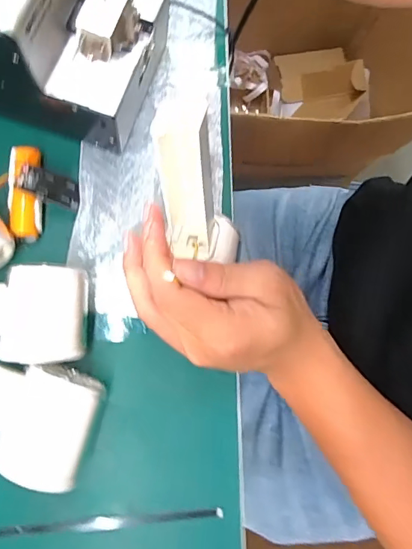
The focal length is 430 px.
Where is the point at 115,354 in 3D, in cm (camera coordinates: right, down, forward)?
(-7.0, 5.4, 34.0)

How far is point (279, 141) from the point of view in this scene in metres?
0.758

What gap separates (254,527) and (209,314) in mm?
327

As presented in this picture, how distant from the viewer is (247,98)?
40.66 inches

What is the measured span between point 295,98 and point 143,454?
91.3cm

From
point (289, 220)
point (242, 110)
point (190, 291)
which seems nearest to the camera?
point (190, 291)

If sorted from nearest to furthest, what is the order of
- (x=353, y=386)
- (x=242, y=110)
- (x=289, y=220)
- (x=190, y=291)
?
(x=190, y=291), (x=353, y=386), (x=289, y=220), (x=242, y=110)

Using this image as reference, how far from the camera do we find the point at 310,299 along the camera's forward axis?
49.1 centimetres

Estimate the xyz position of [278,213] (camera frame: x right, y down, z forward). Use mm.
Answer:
(83, -79, 515)

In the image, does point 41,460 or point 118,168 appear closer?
point 41,460

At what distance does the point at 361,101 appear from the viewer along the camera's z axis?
2.881 feet

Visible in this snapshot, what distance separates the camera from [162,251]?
0.255 metres

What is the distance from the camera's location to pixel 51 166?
342 mm

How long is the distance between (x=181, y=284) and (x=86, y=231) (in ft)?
0.370

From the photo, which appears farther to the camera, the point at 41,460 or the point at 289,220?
the point at 289,220

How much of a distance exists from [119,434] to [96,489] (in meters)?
0.036

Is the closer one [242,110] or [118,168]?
[118,168]

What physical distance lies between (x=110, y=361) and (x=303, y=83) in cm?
89.4

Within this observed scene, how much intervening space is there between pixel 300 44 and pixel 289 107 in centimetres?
19.8

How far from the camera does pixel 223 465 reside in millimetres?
345

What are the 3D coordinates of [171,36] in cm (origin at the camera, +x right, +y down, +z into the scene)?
(-3.2, -22.5, 36.3)

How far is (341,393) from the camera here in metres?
0.321

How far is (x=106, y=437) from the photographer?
0.332m
